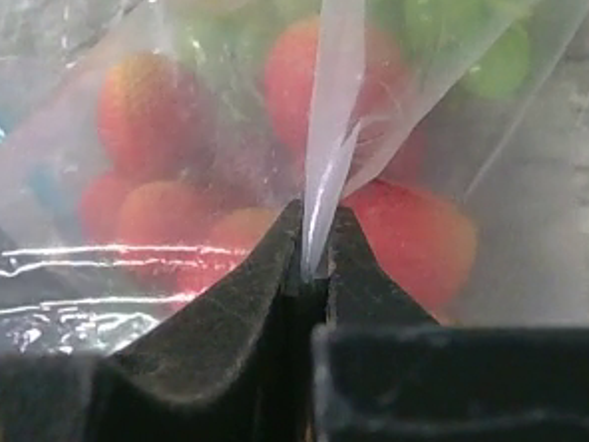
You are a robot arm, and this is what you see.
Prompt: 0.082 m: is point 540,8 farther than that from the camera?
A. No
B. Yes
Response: B. Yes

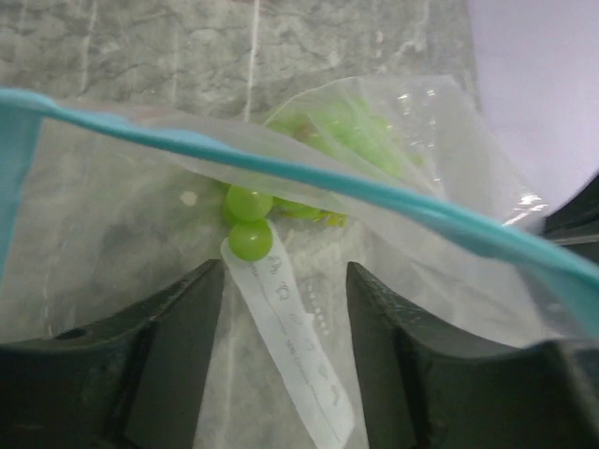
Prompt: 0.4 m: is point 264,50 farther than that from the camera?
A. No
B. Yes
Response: A. No

